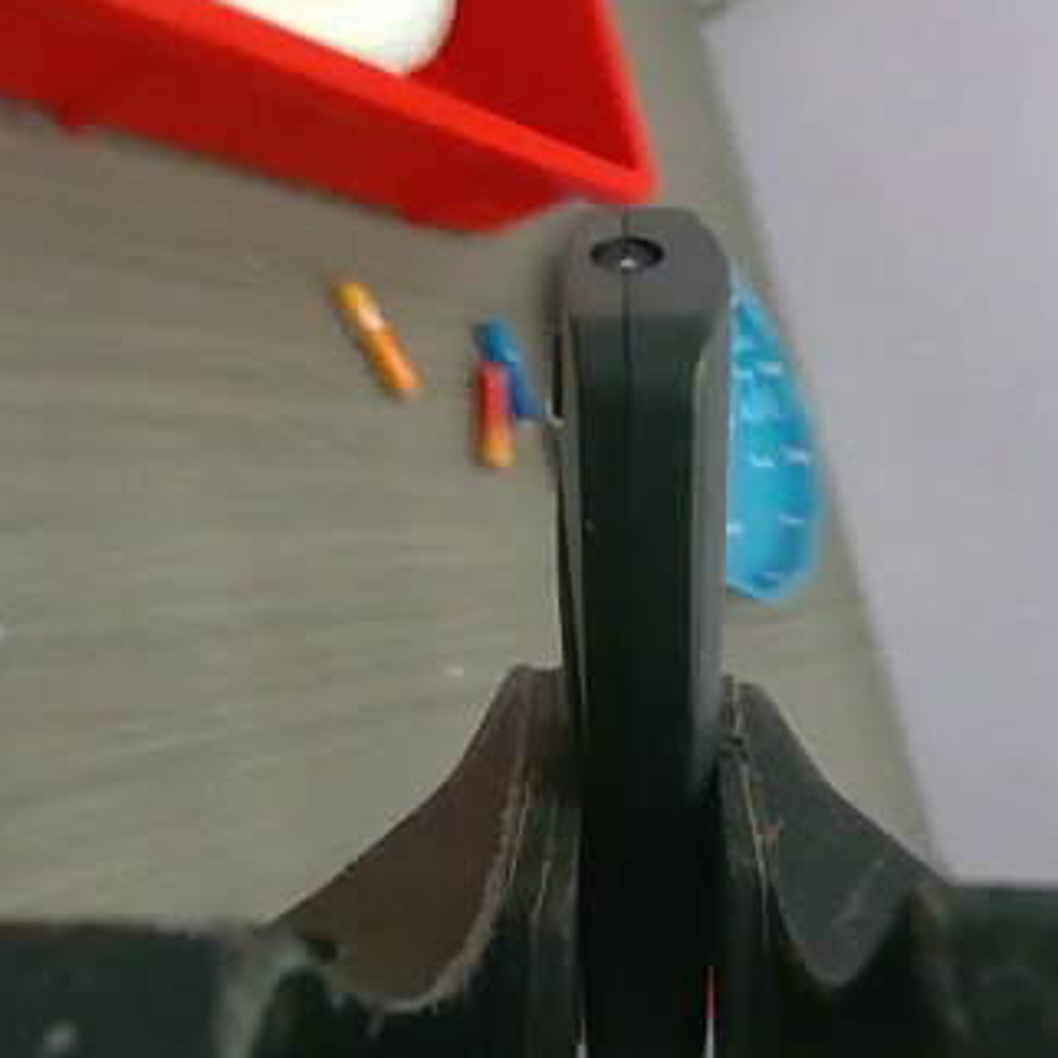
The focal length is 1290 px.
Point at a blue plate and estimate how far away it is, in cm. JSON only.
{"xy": [773, 464], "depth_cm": 67.4}
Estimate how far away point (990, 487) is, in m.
0.772
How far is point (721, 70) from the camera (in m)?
0.844
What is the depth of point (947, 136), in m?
0.781
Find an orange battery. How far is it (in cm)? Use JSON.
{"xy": [386, 356], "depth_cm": 44.3}
